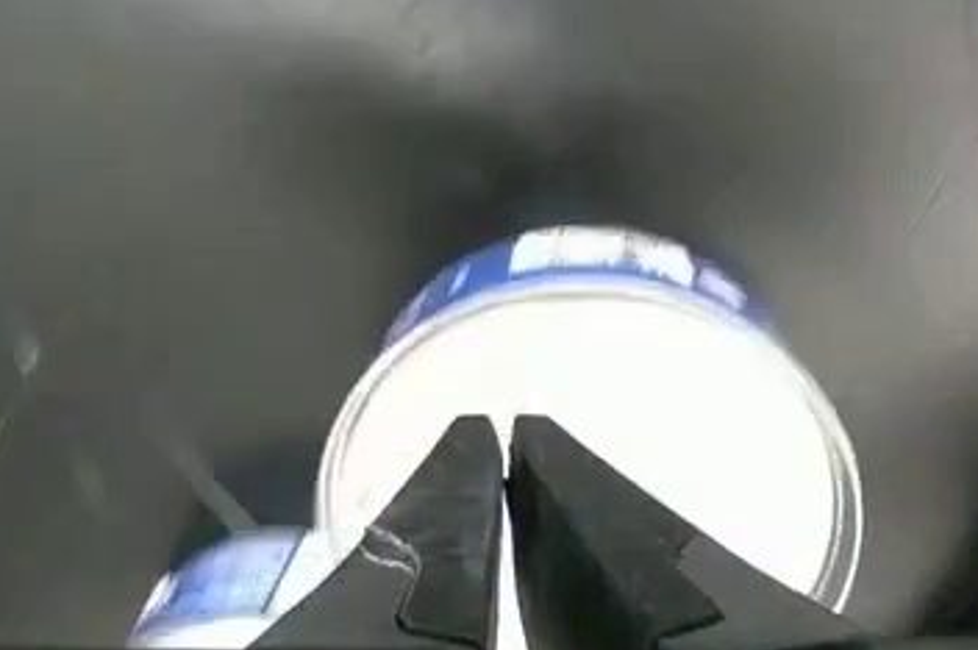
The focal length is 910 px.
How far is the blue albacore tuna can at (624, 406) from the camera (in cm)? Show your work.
Physical span: about 7.3 cm
Edges: (359, 380), (843, 429)
Span in pixels = sqrt((843 - 359)^2 + (429 - 380)^2) = 486 px
Distance = focal length * physical span / span in pixels = 910 * 7.3 / 486 = 13.7 cm
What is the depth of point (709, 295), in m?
0.138
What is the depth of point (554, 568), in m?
0.080
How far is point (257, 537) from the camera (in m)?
0.185
